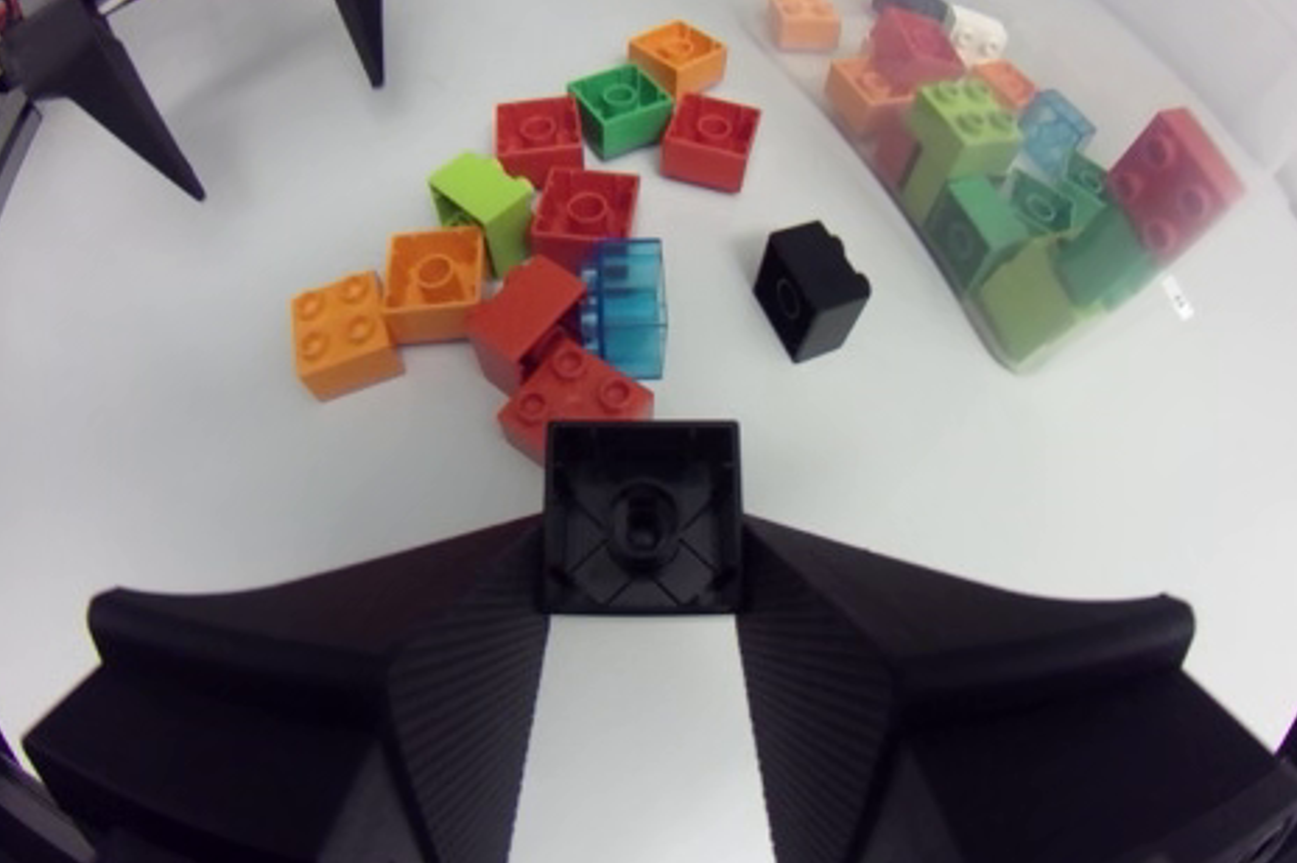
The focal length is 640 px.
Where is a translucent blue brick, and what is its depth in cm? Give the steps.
Location: (624, 322)
Edges: (582, 308), (663, 308)
Span in the image = 663 - 582 = 81 px
True span ~ 2.3 cm
Distance from the camera = focal length * true span / span in the image = 640 * 2.3 / 81 = 18.2 cm
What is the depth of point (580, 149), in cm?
21.8
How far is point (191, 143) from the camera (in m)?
0.254
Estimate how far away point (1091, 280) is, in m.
0.153
